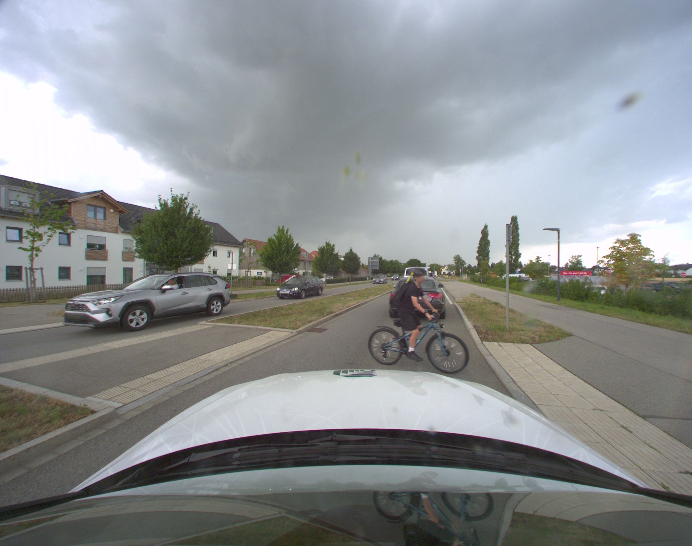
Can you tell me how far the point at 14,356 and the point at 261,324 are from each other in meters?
4.65

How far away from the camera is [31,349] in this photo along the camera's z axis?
18.0ft

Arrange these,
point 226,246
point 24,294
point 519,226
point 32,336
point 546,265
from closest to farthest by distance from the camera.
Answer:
point 32,336, point 24,294, point 546,265, point 226,246, point 519,226

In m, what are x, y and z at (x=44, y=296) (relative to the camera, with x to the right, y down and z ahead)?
(-21.57, 1.71, 18.24)

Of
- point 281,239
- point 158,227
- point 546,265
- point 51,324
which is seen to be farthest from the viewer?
point 546,265

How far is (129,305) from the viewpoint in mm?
7053

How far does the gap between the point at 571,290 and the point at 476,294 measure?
6.73m

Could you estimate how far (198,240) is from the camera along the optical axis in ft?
55.1

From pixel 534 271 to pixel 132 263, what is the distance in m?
44.9

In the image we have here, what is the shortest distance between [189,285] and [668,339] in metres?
14.1

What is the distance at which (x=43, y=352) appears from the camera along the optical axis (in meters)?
5.21

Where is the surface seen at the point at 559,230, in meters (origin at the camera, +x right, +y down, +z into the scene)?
(11.29, -2.21, 14.03)

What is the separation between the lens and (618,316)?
9129 mm

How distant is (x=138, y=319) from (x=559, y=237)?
18772mm

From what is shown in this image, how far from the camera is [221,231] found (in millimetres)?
41729

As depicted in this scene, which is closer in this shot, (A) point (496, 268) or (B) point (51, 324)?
(B) point (51, 324)

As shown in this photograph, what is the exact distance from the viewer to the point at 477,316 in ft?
26.5

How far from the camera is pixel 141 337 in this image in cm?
631

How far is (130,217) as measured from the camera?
28761 mm

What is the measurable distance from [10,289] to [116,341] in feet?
79.1

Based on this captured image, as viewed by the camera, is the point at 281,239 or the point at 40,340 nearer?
the point at 40,340

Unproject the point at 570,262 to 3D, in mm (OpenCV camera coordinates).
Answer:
(55427, -2238, 65415)
